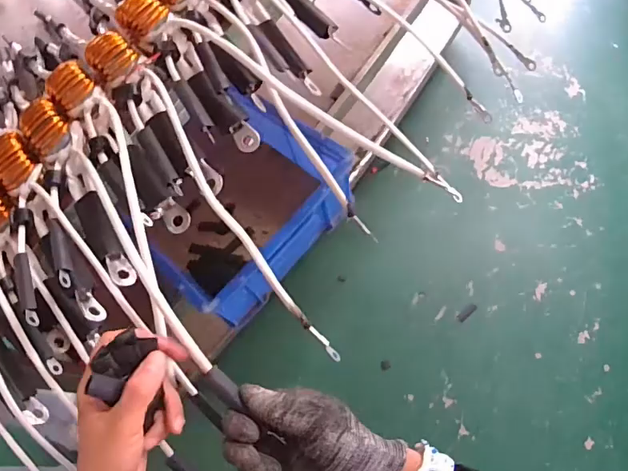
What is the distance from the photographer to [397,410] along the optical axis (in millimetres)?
1241

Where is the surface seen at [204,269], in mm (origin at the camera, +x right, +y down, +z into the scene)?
(-184, 59, 817)

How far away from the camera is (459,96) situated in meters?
1.53

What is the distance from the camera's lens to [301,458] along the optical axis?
32.6 cm

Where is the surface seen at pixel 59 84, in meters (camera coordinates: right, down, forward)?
(-0.239, -0.147, 0.411)

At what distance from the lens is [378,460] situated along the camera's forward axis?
0.996ft

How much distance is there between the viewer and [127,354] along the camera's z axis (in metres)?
0.30

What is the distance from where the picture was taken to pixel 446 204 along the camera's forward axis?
138.6 centimetres

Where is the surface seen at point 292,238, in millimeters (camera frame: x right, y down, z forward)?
(-30, 5, 686)

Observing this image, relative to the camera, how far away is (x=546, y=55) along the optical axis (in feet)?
5.33

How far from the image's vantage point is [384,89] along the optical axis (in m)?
1.38

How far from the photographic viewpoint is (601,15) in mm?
1800
